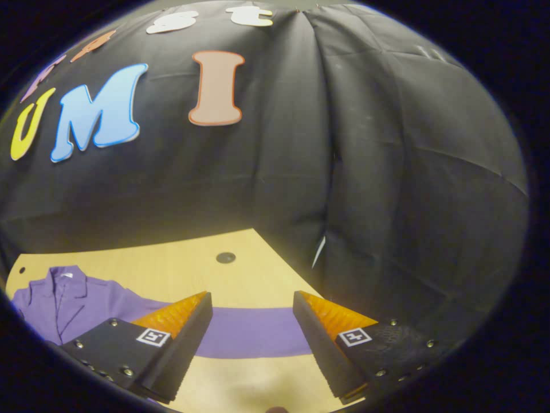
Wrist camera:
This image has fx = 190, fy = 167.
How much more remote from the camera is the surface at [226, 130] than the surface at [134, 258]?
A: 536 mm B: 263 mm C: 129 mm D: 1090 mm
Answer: C
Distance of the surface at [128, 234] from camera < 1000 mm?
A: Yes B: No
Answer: A
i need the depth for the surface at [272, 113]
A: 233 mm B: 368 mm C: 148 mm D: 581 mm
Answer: D
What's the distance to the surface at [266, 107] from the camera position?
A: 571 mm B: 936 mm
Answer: A
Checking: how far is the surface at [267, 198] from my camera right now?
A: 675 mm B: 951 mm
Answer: A
